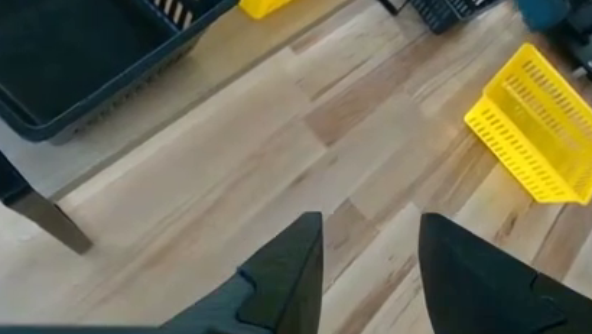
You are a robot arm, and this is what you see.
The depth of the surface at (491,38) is 564 mm.
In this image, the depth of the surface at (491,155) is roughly 500 mm.
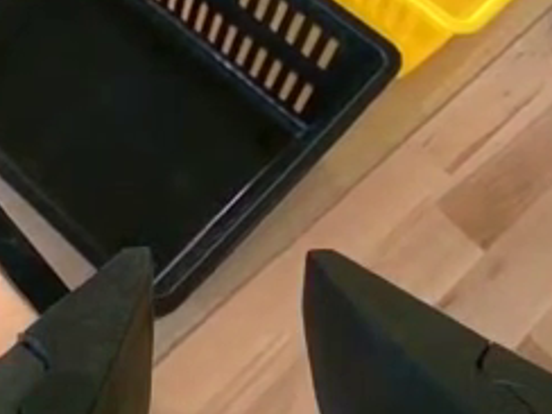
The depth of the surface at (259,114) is 273 mm.
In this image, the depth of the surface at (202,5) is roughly 263 mm.
